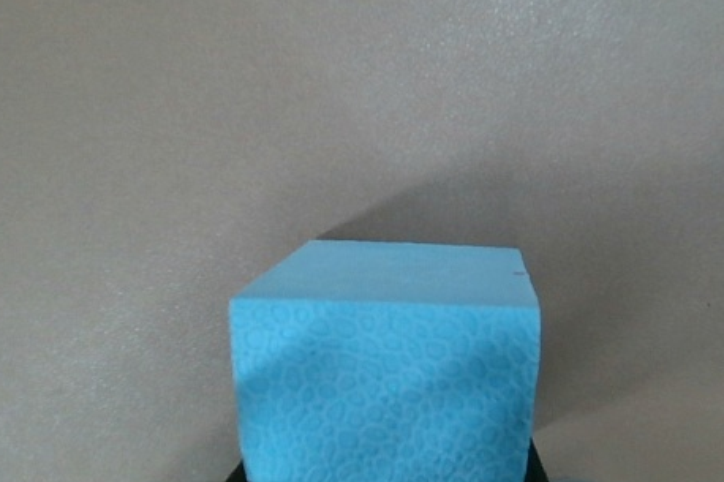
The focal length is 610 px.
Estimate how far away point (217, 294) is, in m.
0.179
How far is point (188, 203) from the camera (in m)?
0.176
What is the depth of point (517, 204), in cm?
16.9
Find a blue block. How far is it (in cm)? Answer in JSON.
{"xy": [386, 356], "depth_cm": 11.8}
